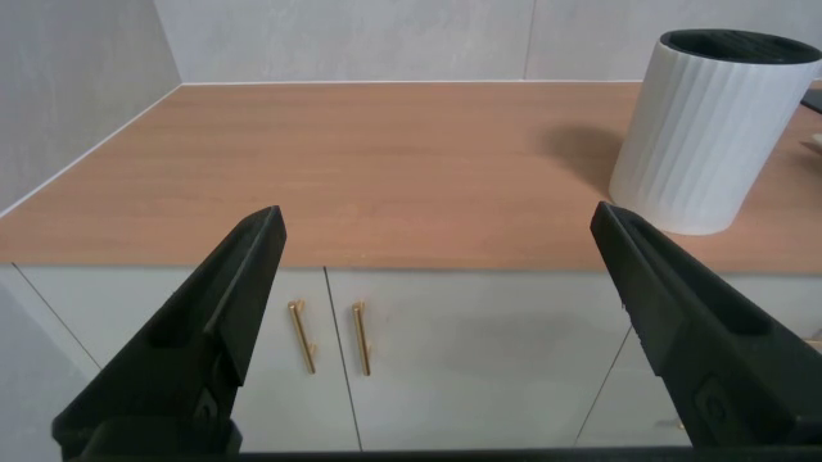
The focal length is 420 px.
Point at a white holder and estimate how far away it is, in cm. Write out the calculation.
Location: (707, 128)
Opposite edges: (643, 84), (769, 156)
Size in pixels = √((769 - 643)² + (156 - 84)²) = 145 px
Real size ≈ 14.9 cm
Distance = focal length × real size / size in pixels = 420 × 14.9 / 145 = 43.2 cm
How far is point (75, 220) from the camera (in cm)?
54.4
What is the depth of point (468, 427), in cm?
77.1
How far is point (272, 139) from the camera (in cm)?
73.0
